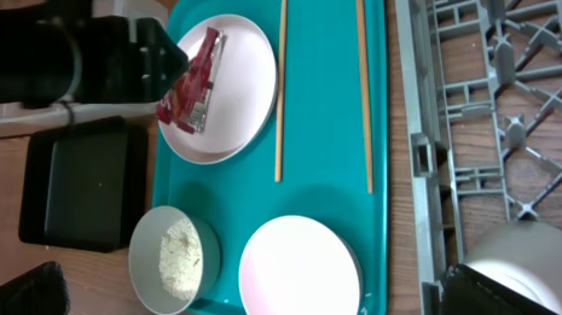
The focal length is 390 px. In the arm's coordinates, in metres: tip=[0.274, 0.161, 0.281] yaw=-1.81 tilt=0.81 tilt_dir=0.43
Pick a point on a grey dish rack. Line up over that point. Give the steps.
Grey dish rack: pixel (523, 46)
Spot straight below the gripper: (414, 241)
Gap right in the image: about 0.075 m
Gap up in the image: about 0.150 m
Image right, in the arm's axes = (cos(yaw), sin(yaw)) = (cos(-1.81), sin(-1.81)) = (-0.237, -0.972)
Image up, in the arm's axes = (-sin(yaw), cos(yaw)) = (0.972, -0.237)
Move = gap right * image right + gap up * image up = 0.075 * (-0.237, -0.972) + 0.150 * (0.972, -0.237) = (0.128, -0.108) m
New position = tip + move = (0.274, 0.161) + (0.128, -0.108) = (0.402, 0.053) m
Distance to move = sqrt(0.128^2 + (-0.108)^2) = 0.167 m
Lined up already (within 0.02 m)? 0.167 >= 0.02, so no
